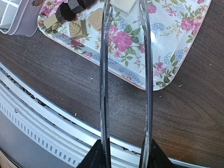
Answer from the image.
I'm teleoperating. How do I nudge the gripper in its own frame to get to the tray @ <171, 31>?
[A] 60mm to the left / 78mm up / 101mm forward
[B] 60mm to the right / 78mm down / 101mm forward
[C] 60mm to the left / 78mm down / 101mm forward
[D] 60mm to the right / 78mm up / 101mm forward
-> [D] 60mm to the right / 78mm up / 101mm forward
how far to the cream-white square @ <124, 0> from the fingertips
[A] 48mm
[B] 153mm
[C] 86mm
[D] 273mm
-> [B] 153mm
